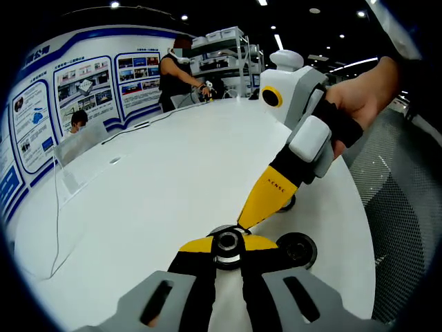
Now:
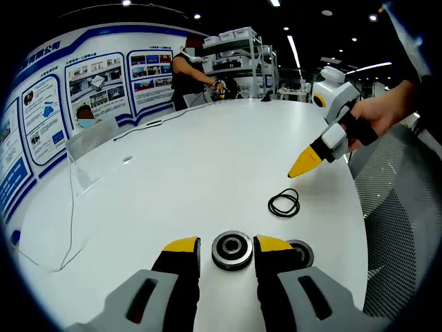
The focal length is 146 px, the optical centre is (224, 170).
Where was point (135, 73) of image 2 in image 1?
[123, 76]
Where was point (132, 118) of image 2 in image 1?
[120, 122]
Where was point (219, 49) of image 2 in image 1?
[206, 50]
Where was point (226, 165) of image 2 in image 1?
[215, 160]
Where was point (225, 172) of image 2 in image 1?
[214, 167]
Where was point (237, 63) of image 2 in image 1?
[224, 63]
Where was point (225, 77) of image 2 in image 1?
[212, 77]
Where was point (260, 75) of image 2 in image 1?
[247, 75]
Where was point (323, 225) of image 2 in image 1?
[323, 215]
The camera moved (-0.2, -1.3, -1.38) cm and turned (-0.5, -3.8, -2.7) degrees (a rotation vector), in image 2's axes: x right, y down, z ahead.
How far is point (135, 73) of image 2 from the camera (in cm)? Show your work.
Match in image 1: (123, 76)
Lens distortion: too large to triangulate
Depth by eye: about 160.3 cm
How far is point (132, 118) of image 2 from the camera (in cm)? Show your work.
Match in image 1: (120, 122)
Lens distortion: too large to triangulate
Depth by eye: about 186.4 cm
